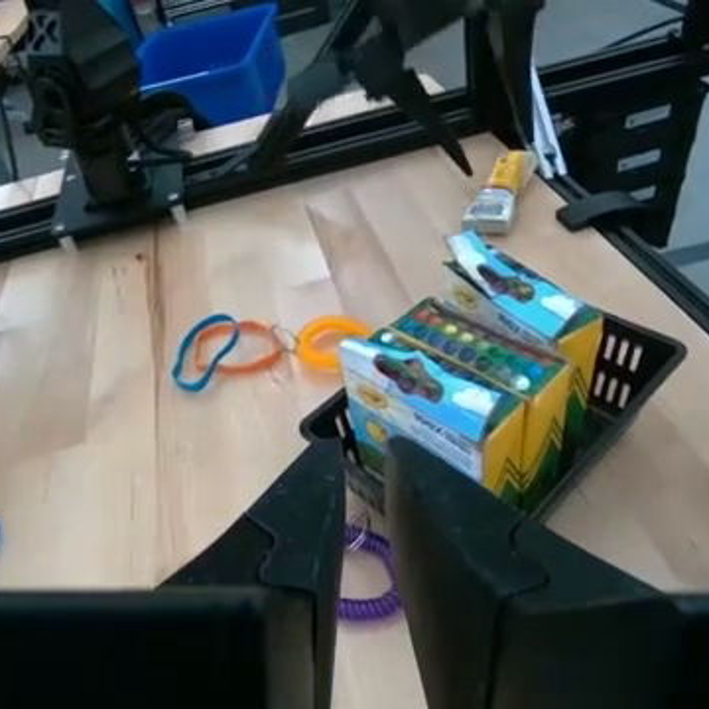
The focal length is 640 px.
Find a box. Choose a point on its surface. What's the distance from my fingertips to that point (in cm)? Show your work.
Where the fingertips would meet: at (367, 472), depth ≈ 11.0 cm
Box: at (485, 420), depth ≈ 22.1 cm
Ahead = object depth − fingertip depth = 22.1 − 11.0 = 11.1 cm
Right of the fingertips ≈ 5.1 cm
Down from the fingertips ≈ 0.2 cm
Straight-line distance = √(ahead² + right² + down²) = √(11.1² + 5.1² + 0.2²) = 12.2 cm
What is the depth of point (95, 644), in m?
0.035
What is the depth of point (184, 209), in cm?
58.8
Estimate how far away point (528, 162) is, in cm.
51.6
